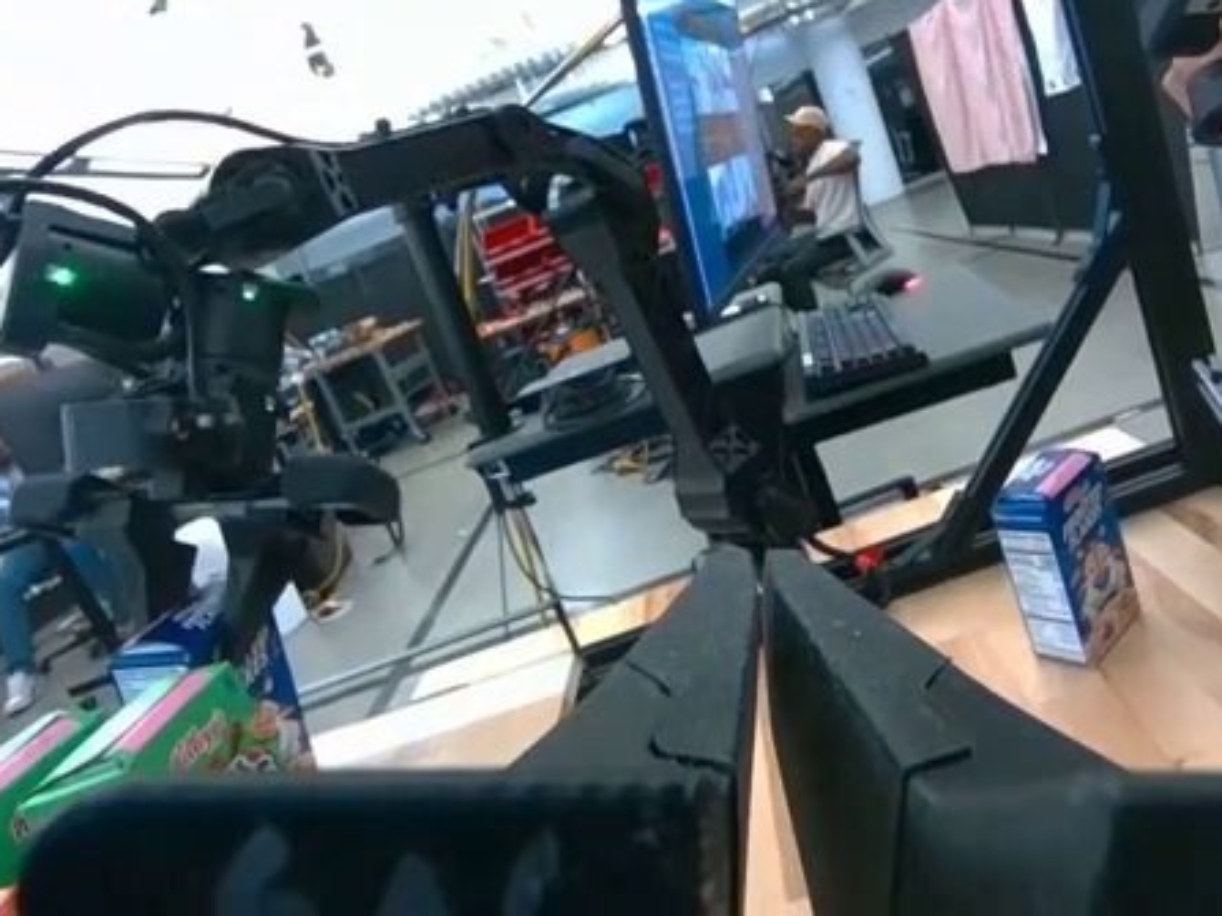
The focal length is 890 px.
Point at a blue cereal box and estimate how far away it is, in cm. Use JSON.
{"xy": [1056, 518], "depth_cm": 54.5}
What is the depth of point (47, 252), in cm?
41.9
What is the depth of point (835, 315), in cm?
145.9
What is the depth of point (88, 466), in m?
0.414
